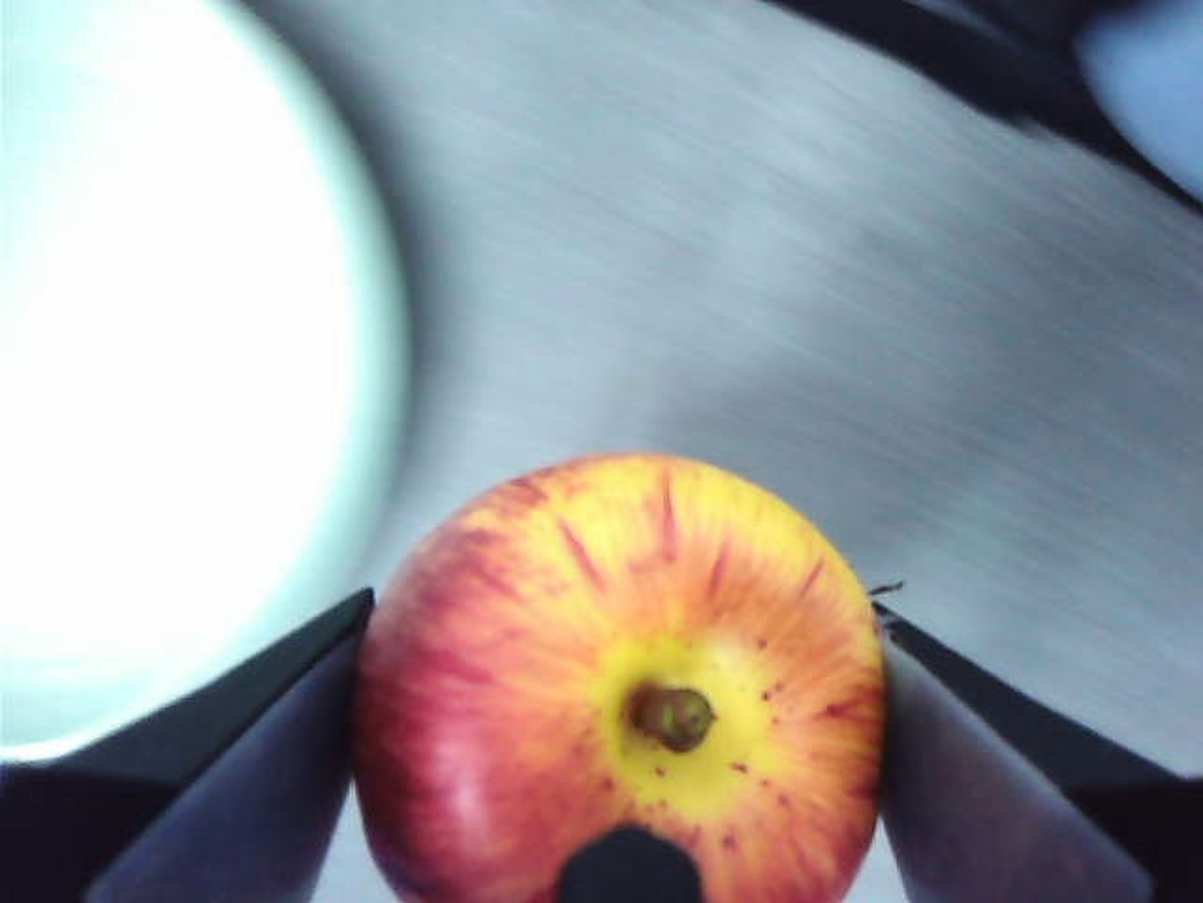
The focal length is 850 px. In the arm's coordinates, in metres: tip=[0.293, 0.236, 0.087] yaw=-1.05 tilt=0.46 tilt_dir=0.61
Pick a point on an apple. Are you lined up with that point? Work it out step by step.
Apple: pixel (624, 640)
Spot straight below the gripper: (615, 612)
Error right in the picture: about 0.002 m
Error up in the picture: about 0.001 m
Picture right, in the arm's axes = (cos(yaw), sin(yaw)) = (cos(-1.05), sin(-1.05)) = (0.498, -0.867)
Picture up, in the arm's axes = (-sin(yaw), cos(yaw)) = (0.867, 0.498)
Move = error right * picture right + error up * picture up = 0.002 * (0.498, -0.867) + 0.001 * (0.867, 0.498) = (0.002, -0.001) m
Target = tip + move = (0.293, 0.236) + (0.002, -0.001) = (0.295, 0.235) m
Length of the move = sqrt(0.002^2 + (-0.001)^2) = 0.002 m
Lined up (within 0.02 m)? 0.002 < 0.02, so yes
